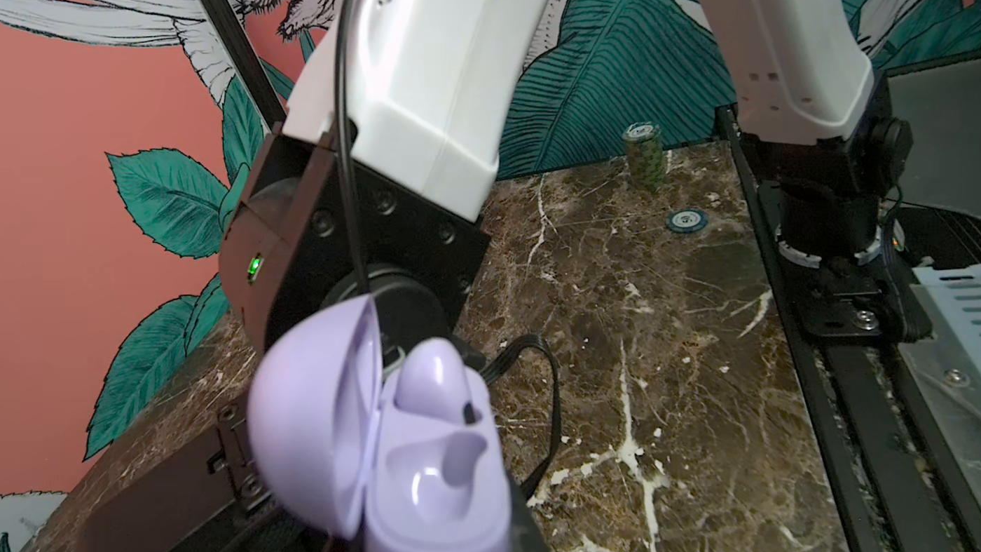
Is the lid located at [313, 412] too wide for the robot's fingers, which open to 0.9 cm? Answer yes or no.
yes

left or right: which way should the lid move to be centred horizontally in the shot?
right

